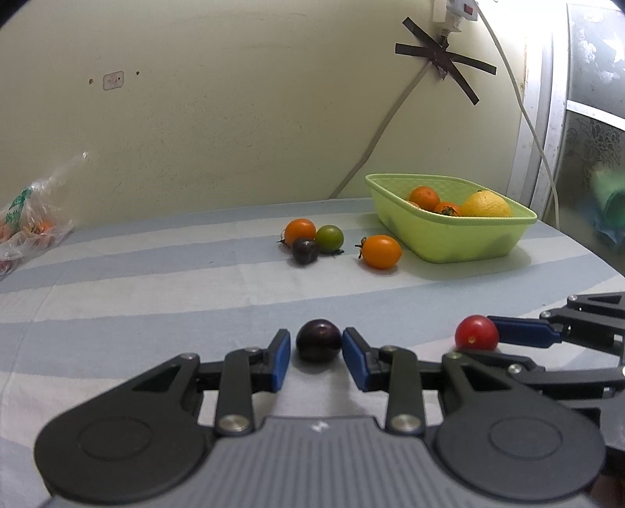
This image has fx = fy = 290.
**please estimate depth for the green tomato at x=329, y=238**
Approximately 0.278 metres

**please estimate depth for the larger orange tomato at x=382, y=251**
Approximately 0.254 metres

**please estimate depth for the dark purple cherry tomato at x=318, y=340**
Approximately 0.149 metres

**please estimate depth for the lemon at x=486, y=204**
Approximately 0.268 metres

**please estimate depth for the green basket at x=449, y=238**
Approximately 0.255 metres

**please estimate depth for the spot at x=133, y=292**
Approximately 0.224 metres

